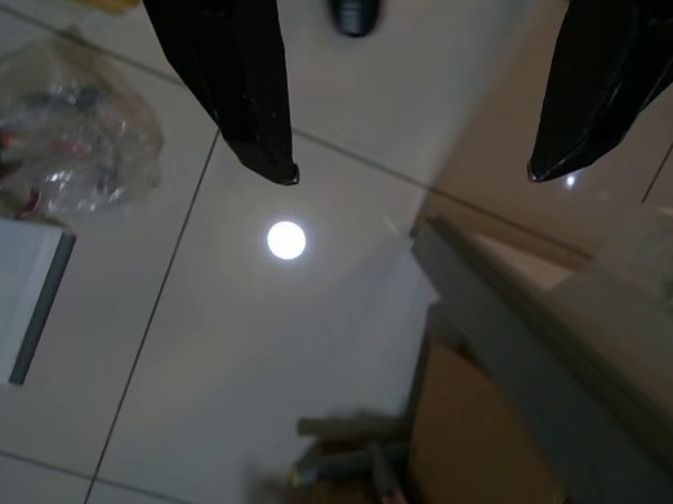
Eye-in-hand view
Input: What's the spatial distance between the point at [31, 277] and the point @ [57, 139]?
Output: 19.1 cm
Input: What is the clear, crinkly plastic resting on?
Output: The clear, crinkly plastic is lying on the tiled floor.
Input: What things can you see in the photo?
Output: There are two black gripper fingers, a tiled floor, a clear plastic bag, a white panel with a grey edge, a brown box-like object and a long grey bar or edge.
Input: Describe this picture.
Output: A gripper with two dark fingers points down at a pale, shiny tiled floor with a bright round light reflected in it and various items around the edges.
